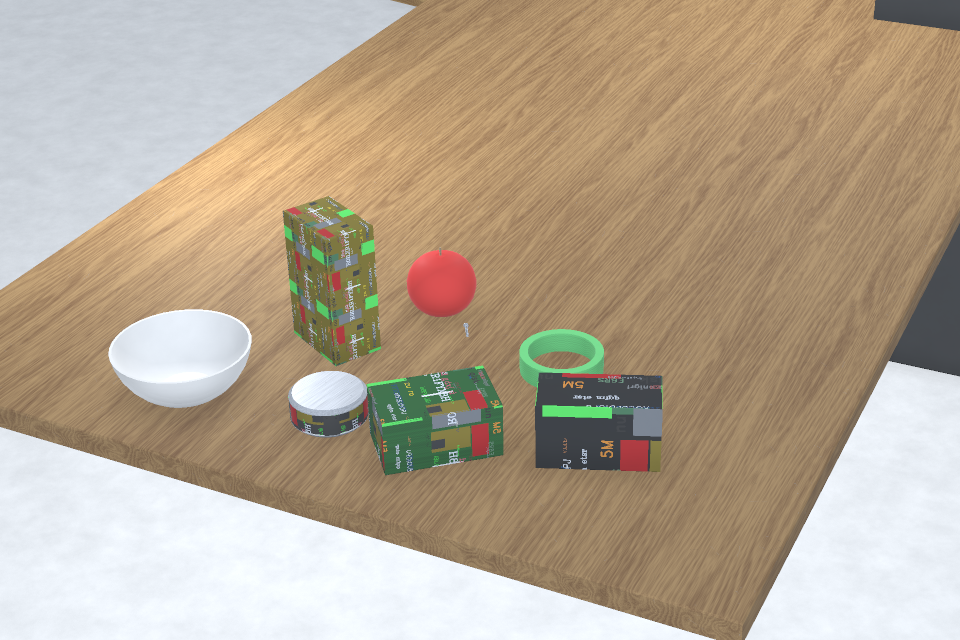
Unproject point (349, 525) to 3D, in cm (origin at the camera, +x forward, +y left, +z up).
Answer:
(164.3, 13.1, -20.6)

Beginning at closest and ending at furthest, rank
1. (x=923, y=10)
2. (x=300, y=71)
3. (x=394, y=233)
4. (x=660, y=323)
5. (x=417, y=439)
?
(x=417, y=439), (x=660, y=323), (x=394, y=233), (x=923, y=10), (x=300, y=71)

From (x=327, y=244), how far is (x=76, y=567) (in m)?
1.062

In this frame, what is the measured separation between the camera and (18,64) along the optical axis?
14.661 feet

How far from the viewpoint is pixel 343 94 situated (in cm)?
254.2

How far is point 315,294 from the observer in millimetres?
1843

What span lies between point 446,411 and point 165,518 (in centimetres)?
117.6

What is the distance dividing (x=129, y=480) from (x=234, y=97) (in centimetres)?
166.6

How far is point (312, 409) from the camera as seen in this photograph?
5.656ft

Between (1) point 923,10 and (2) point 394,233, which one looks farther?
(1) point 923,10

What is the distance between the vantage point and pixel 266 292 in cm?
201.2

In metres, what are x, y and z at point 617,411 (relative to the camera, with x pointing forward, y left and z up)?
(1.638, -0.137, -0.091)

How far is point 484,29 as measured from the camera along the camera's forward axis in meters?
2.769

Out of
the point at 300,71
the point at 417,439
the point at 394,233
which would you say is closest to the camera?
the point at 417,439

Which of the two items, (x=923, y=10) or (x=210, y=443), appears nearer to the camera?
(x=210, y=443)

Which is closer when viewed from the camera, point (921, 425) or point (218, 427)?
point (218, 427)

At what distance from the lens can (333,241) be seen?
1.785 metres

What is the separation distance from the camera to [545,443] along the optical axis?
1.666 metres

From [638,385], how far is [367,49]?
3.951 ft

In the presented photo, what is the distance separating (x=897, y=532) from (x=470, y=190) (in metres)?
0.941

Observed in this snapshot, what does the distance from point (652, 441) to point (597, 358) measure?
0.188m

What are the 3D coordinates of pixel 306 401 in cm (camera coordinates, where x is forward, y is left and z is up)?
(173.7, 18.4, -8.6)

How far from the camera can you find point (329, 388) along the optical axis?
1758 mm
